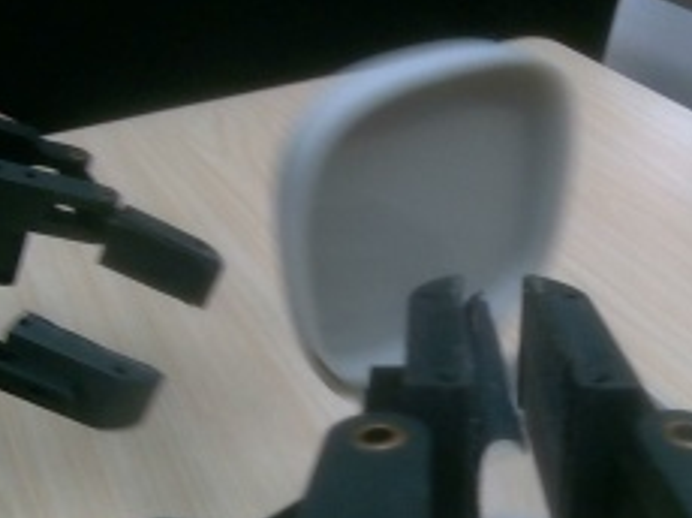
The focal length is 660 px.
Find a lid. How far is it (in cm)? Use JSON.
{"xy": [428, 227], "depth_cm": 15.1}
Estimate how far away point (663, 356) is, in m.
0.320
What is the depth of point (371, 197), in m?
0.134
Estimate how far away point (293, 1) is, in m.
0.784
